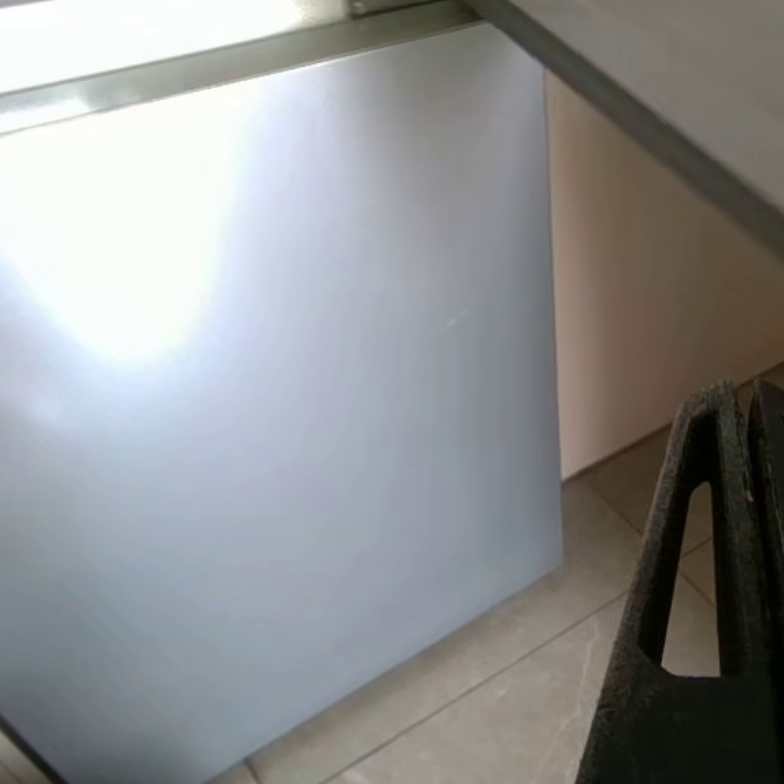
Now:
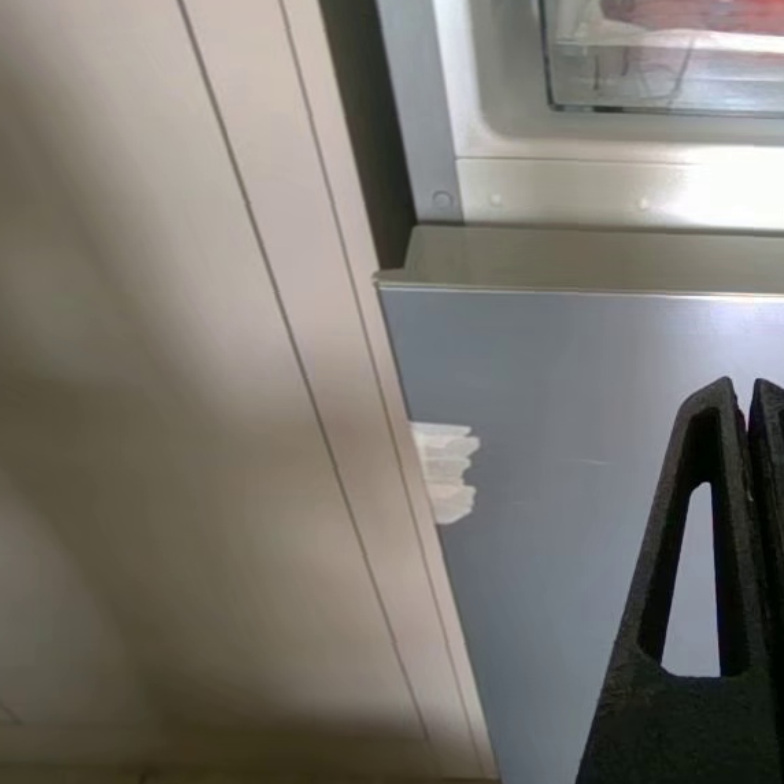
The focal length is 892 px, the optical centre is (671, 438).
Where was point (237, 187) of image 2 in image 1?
out of view
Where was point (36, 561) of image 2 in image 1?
out of view
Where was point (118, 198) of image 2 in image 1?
out of view
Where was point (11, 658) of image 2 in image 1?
out of view
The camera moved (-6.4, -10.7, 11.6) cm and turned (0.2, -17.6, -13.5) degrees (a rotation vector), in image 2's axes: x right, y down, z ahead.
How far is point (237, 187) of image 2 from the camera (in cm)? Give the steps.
In image 1: out of view, so can't triangulate
Estimated depth ≈ 51.0 cm
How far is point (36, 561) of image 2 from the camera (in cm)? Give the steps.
In image 1: out of view, so can't triangulate
Estimated depth ≈ 74.8 cm
